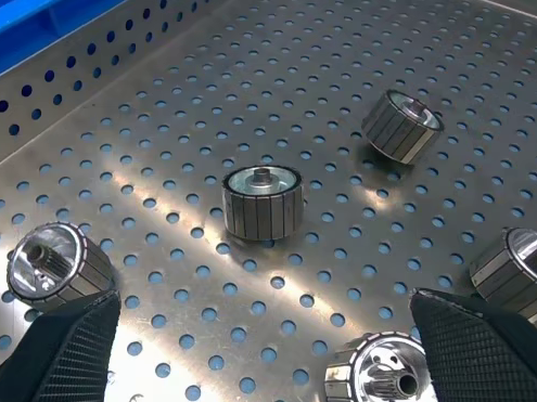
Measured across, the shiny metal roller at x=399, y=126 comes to 37 mm.
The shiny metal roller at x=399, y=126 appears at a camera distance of 228 mm.
